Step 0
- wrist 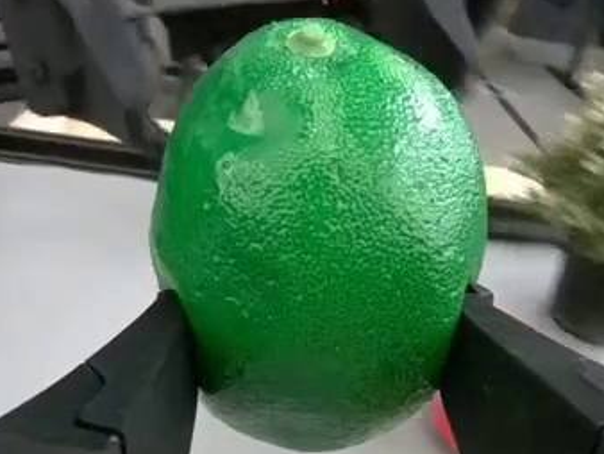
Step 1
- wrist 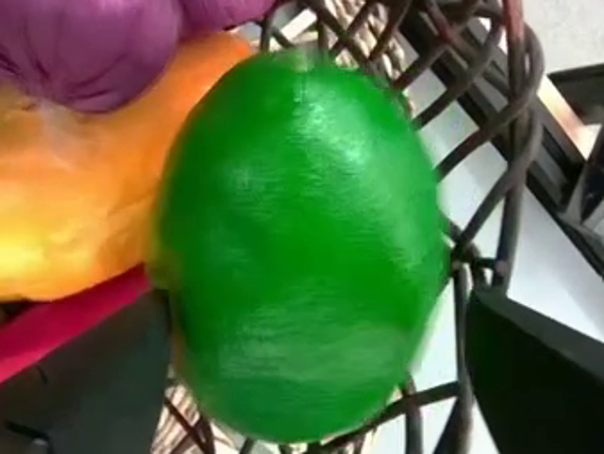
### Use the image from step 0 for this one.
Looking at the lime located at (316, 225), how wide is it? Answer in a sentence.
It's about 51 mm across.

